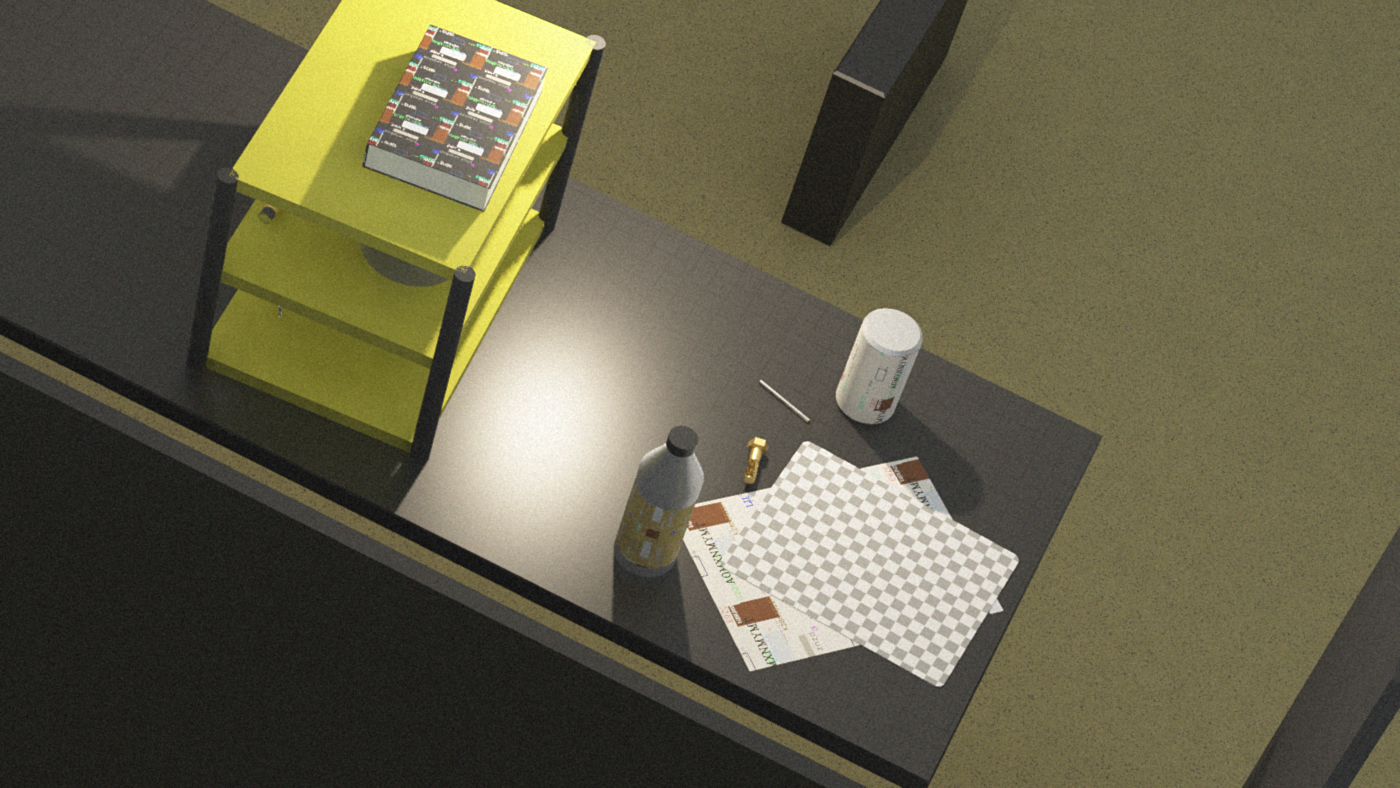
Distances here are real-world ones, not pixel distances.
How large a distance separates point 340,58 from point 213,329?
319 millimetres

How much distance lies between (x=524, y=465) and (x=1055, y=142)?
1771 millimetres

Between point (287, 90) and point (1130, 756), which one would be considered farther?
point (1130, 756)

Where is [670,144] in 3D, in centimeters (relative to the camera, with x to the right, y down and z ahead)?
(-4.2, -35.7, 498.7)

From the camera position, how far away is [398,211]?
3.404 meters

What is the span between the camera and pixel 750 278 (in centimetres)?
384.7

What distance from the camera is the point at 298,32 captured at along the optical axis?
496.7 centimetres

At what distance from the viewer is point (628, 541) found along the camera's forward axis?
3520mm

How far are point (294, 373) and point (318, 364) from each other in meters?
0.029

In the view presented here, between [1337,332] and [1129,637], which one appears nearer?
[1129,637]

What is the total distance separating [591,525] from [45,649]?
1.849ft

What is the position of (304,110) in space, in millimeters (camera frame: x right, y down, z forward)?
(-393, -282, 3464)

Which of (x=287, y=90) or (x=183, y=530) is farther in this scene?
(x=287, y=90)

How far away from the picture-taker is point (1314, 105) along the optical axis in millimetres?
5346

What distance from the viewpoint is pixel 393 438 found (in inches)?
140.81

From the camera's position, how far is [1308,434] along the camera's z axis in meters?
4.894

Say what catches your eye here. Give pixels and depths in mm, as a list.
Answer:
- can [879, 366]: 3672 mm

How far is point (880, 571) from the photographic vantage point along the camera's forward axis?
11.868 feet
